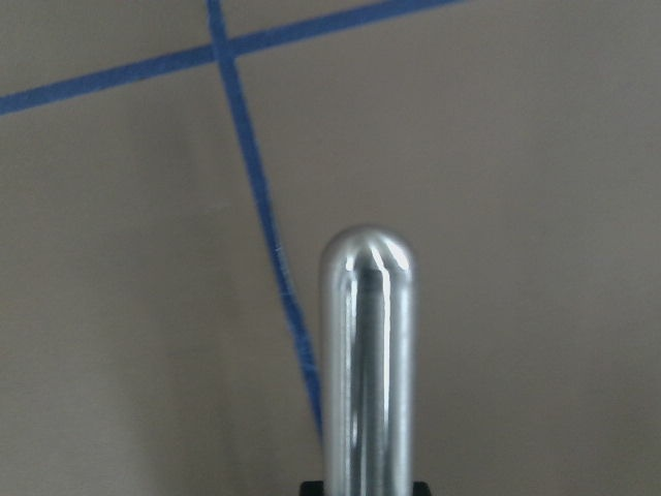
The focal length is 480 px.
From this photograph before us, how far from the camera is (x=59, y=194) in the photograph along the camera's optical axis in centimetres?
26.5

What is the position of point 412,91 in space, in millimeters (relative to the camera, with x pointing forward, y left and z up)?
(252, -43, 84)

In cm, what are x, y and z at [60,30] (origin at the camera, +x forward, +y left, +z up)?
(25.6, 14.5, 11.8)

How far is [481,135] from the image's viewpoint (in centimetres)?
25.3

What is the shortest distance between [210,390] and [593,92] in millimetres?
263

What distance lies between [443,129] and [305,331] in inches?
5.21

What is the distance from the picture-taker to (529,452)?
27.4 cm

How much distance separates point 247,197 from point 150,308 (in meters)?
0.08

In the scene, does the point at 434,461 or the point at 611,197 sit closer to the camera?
the point at 611,197

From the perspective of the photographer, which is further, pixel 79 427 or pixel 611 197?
pixel 79 427

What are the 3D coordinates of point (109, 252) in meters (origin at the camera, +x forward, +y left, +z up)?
(0.268, 0.123, -0.001)

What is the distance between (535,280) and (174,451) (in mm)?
228

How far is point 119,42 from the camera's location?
0.26 metres

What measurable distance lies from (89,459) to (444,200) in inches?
10.06

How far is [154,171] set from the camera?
262 millimetres

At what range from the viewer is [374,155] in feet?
0.84

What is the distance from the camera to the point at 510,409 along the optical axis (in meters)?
0.27

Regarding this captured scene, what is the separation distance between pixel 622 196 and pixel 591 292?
5.4 cm

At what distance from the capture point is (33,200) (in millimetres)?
266

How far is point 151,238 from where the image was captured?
0.871ft

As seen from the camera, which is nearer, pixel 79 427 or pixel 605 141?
pixel 605 141
